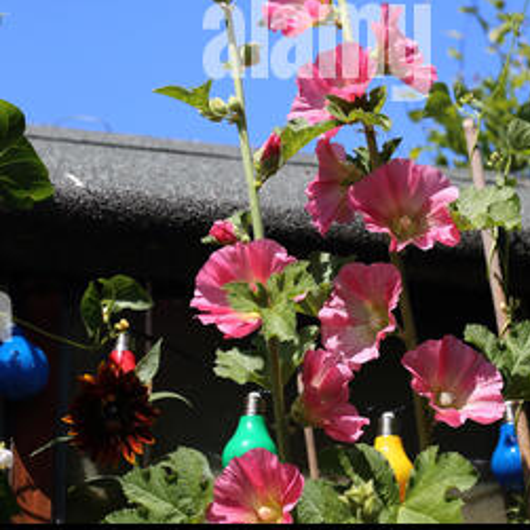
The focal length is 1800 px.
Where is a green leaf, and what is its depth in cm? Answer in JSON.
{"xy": [167, 490], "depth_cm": 156.6}
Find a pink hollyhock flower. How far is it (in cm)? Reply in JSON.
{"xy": [406, 203], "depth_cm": 156.0}
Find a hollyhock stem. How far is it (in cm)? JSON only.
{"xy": [237, 91], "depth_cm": 162.8}
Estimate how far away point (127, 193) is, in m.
2.26
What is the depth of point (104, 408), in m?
1.66
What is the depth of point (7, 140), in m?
1.65
